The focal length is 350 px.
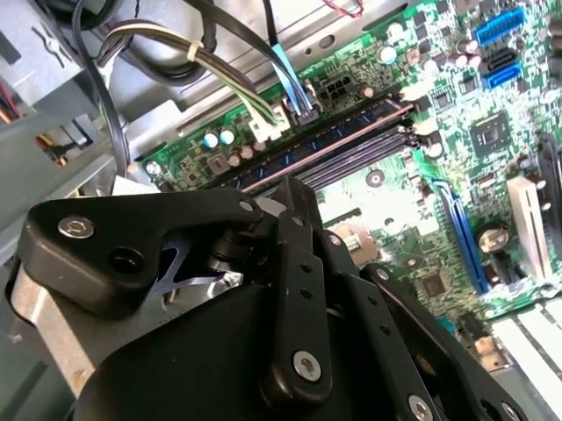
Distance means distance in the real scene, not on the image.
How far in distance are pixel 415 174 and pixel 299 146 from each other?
0.267ft

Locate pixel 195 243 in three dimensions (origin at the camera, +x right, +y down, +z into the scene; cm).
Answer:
(-2.4, 1.0, 10.0)

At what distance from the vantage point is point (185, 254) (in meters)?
0.10

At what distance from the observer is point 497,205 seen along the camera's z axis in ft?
0.76

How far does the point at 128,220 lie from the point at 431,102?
183 mm

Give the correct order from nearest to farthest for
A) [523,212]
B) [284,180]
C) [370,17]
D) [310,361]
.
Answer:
[310,361]
[284,180]
[370,17]
[523,212]

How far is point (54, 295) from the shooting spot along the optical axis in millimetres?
65

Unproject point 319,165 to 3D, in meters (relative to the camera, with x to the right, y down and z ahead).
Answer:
(0.024, -0.027, 0.210)

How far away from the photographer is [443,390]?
0.283 ft

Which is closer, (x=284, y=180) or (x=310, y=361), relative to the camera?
(x=310, y=361)

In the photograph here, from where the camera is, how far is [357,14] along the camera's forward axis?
0.576 ft

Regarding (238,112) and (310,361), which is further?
(238,112)

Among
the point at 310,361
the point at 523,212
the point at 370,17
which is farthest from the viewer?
the point at 523,212

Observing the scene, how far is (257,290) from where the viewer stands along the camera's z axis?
0.09 metres

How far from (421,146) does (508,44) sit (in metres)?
0.07

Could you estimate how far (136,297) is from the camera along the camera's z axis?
6.7 centimetres

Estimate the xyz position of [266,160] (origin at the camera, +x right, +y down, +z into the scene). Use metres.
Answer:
(-0.008, -0.028, 0.200)

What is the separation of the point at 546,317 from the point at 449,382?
0.25 meters

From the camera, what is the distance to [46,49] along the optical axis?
0.14 meters

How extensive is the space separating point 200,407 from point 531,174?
24.5 cm

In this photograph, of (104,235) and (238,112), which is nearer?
(104,235)

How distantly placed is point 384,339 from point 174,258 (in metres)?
0.06

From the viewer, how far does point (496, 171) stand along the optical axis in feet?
0.72
